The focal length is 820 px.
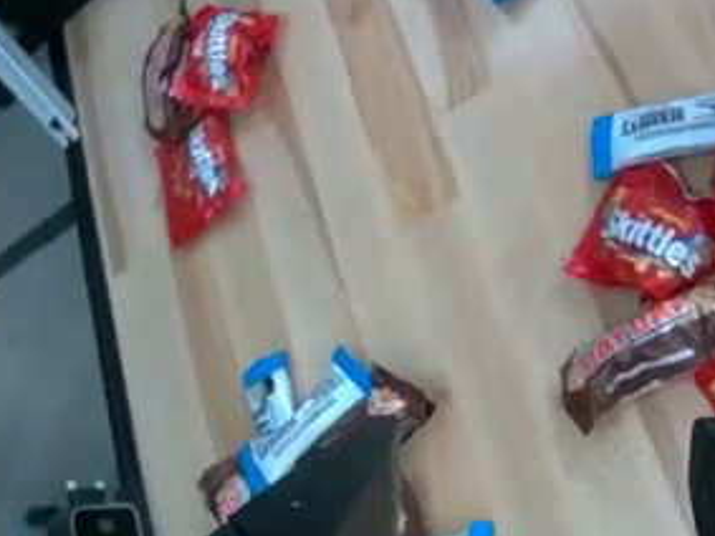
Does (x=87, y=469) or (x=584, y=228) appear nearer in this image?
(x=584, y=228)

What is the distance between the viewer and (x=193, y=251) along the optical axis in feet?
1.854

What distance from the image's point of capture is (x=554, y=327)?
392 mm

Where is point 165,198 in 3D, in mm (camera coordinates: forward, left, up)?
(590, 127, 46)

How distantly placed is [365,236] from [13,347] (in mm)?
1886

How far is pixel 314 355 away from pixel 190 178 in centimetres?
16.2

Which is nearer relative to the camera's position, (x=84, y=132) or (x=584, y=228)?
(x=584, y=228)

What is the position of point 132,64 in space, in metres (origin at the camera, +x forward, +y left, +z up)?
(0.651, 0.162, 0.149)

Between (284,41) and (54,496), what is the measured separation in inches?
63.78

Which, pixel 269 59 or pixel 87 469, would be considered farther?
pixel 87 469

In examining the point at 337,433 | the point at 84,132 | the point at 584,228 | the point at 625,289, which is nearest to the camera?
the point at 625,289

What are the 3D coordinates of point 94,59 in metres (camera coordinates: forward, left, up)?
(0.685, 0.199, 0.159)

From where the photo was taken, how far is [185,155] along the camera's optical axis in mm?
577

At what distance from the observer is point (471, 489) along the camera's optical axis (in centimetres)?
40.1

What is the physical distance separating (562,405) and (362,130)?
209 millimetres

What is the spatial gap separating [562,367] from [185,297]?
0.900ft

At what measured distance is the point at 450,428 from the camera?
1.364 feet

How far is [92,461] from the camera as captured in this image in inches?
72.77

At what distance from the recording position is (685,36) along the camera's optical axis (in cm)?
38.4

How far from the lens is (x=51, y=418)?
1988mm

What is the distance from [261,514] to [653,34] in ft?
1.241

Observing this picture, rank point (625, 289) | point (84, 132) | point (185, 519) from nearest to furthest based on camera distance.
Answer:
point (625, 289), point (185, 519), point (84, 132)

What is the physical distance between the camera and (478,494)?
397 mm
